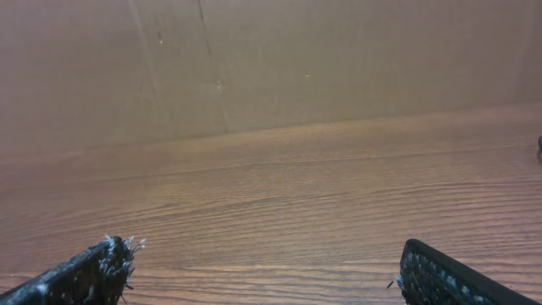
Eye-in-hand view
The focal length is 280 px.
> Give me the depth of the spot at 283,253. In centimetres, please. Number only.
31.4
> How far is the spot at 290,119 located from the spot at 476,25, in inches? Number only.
15.5
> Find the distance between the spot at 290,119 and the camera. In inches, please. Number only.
24.7
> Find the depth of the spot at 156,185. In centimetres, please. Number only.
48.7
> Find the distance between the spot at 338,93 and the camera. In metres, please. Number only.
0.590
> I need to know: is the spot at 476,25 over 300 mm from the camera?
Yes.
